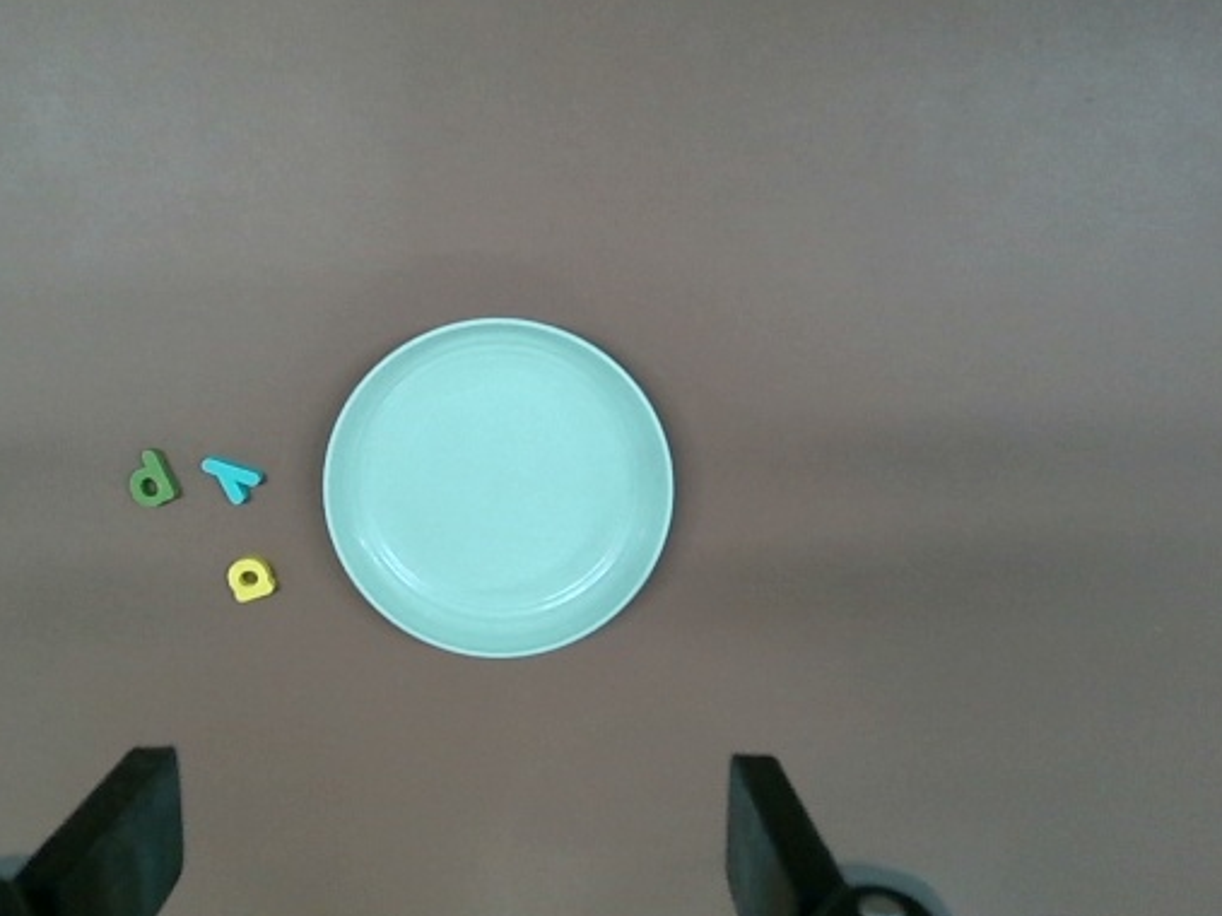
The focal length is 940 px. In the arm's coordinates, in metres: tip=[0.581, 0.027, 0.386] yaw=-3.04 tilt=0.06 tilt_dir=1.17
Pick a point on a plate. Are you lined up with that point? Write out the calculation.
Plate: at (500, 466)
Spot straight below the gripper: (517, 427)
Gap right in the picture ≈ -0.011 m
Gap up in the picture ≈ -0.023 m
Picture right, in the arm's axes = (cos(yaw), sin(yaw)) = (cos(-3.04), sin(-3.04)) = (-0.995, -0.101)
Picture up, in the arm's axes = (-sin(yaw), cos(yaw)) = (0.101, -0.995)
Move = gap right * picture right + gap up * picture up = -0.011 * (-0.995, -0.101) + (-0.023) * (0.101, -0.995) = (0.009, 0.024) m
New position = tip + move = (0.581, 0.027) + (0.009, 0.024) = (0.590, 0.051) m
Length of the move = sqrt(0.009^2 + 0.024^2) = 0.026 m
Lined up (within 0.02 m)? 0.026 >= 0.02, so no
